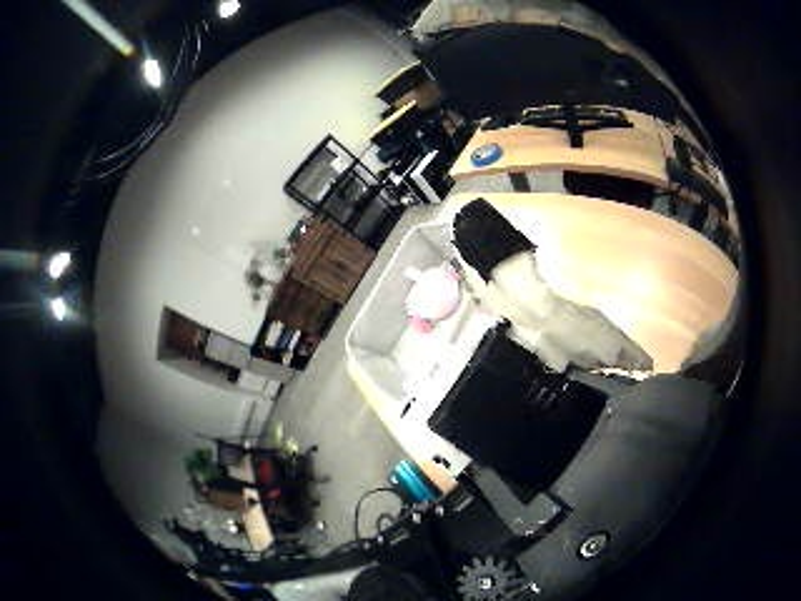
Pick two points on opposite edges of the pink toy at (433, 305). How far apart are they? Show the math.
Real size ≈ 14.7 cm
Endpoints: (433, 269), (433, 329)
Size in the image = 329 - 269 = 60 px
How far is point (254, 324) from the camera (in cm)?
213.3
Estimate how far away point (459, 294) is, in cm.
42.9
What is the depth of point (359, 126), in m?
2.123
